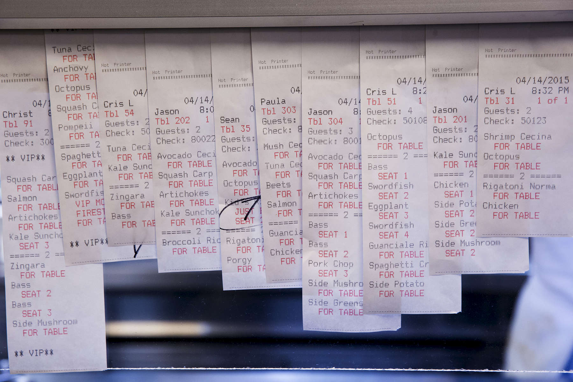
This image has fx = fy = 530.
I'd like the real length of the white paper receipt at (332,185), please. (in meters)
0.230

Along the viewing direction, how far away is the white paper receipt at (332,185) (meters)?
0.405

